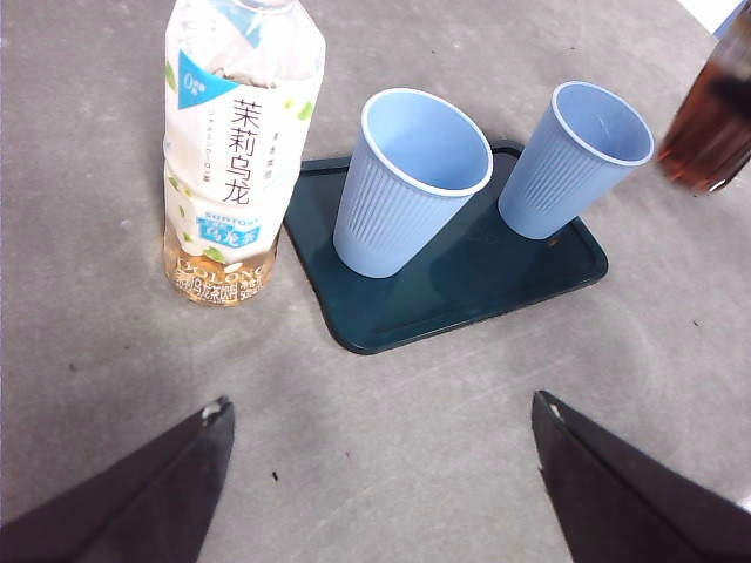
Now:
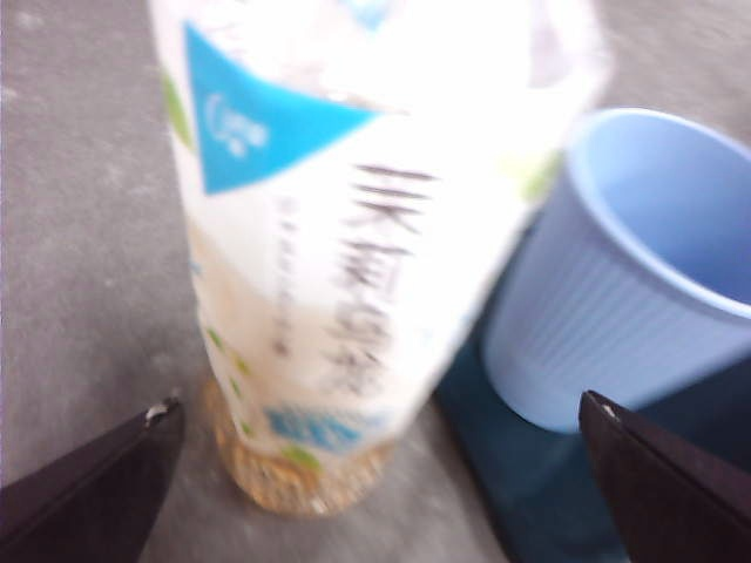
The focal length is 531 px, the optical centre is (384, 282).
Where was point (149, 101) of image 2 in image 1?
[106, 55]
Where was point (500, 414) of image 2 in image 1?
[336, 266]
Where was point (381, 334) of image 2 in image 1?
[246, 170]
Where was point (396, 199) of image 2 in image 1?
[249, 113]
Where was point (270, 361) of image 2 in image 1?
[201, 186]
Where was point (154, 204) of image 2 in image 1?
[114, 128]
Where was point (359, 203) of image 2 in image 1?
[236, 114]
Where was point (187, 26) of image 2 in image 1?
[180, 50]
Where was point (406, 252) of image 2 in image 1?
[254, 134]
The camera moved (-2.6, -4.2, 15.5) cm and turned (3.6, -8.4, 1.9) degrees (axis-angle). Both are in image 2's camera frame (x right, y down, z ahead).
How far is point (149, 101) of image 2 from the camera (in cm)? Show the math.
In image 1: (106, 55)
Lens distortion: small
With the camera's turn undone = (106, 55) rotated by (-3.6, 8.4, -1.9) degrees = (198, 113)
Disparity in x = 198 - 149 = 49 px
Pixels from centre = 198 - 384 = -186 px
Depth = (focal length * move right - pixels from centre * move ahead) / disparity = (531 * (-2.6) - (-186) * 15.5) / 49 = (-1380.6 - (-2883)) / 49 = 1502.4 / 49 = 30.7 cm
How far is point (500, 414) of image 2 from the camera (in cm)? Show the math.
In image 1: (336, 266)
Lens distortion: small
With the camera's turn undone = (336, 266) rotated by (-3.6, 8.4, -1.9) degrees = (414, 300)
Disparity in y = 300 - 414 = -114 px
Pixels from centre = 300 - 282 = 18 px
Depth = (focal length * move down - pixels from centre * move ahead) / disparity = (531 * (-4.2) - 18 * 15.5) / (-114) = (-2230.2 - 279) / (-114) = -2509.2 / (-114) = 22.0 cm
